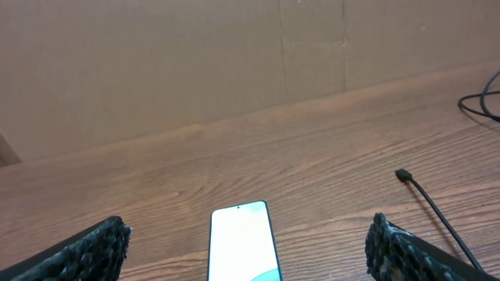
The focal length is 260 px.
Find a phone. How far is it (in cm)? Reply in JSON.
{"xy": [242, 252], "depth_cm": 27.6}
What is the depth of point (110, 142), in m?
0.615
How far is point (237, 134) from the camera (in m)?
0.534
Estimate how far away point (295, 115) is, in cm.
56.7
